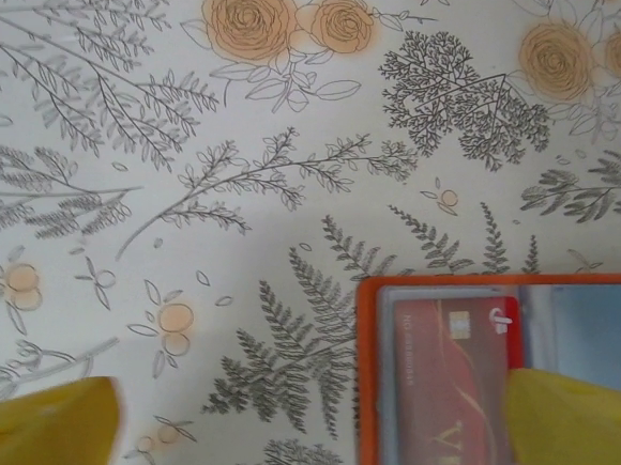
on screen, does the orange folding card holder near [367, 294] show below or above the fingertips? above
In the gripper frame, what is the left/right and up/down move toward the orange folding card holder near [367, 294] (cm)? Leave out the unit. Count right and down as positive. [2.4, 2.2]
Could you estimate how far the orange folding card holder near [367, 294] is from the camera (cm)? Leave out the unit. 17.1
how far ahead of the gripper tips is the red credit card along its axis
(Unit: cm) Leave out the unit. 6.2
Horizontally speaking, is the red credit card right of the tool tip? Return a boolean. true
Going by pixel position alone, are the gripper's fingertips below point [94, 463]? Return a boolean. false
